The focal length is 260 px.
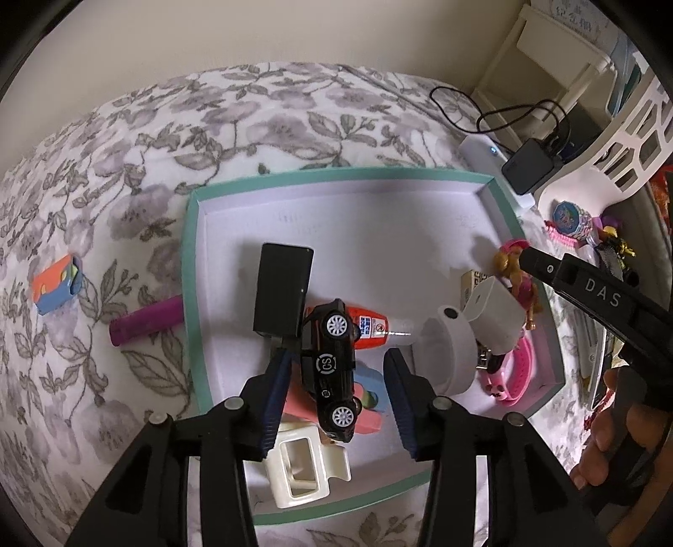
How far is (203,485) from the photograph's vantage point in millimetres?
43

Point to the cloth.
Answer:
(125, 168)

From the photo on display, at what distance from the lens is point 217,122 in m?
0.220

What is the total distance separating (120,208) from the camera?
0.570 ft

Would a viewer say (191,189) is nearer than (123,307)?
No

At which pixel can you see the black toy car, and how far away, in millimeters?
[329, 370], 117 millimeters

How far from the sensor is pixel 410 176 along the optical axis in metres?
0.205

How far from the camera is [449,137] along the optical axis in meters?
0.272

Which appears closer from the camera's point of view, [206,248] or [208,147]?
[206,248]

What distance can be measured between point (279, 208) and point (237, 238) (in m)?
0.041

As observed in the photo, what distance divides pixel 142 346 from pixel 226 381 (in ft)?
0.238

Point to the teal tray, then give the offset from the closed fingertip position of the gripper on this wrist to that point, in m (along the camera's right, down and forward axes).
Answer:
[191,269], offset (-0.093, -0.047, 0.018)

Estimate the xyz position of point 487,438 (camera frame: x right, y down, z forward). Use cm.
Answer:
(4.7, 4.6, 6.0)

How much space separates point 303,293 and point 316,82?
313 millimetres

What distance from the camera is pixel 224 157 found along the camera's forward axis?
0.202m

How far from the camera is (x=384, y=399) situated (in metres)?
0.147

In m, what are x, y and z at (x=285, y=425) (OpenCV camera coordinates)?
(-0.030, 0.082, 0.138)

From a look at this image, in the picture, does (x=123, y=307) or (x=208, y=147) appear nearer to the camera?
(x=123, y=307)

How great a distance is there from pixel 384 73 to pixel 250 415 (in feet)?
1.573

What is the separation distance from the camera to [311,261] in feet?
0.469
